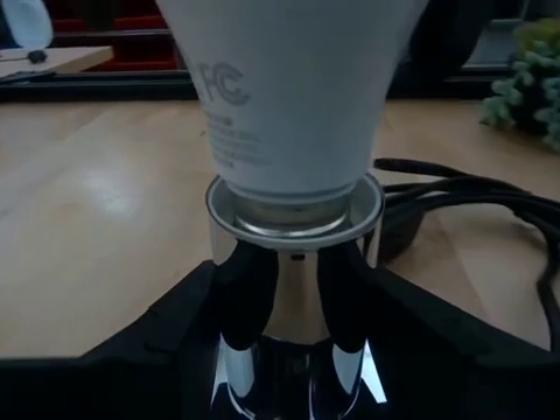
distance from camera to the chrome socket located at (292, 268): 8 cm
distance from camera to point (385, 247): 17 cm
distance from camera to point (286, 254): 8 cm
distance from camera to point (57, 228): 21 cm
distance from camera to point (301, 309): 8 cm
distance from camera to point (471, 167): 27 cm
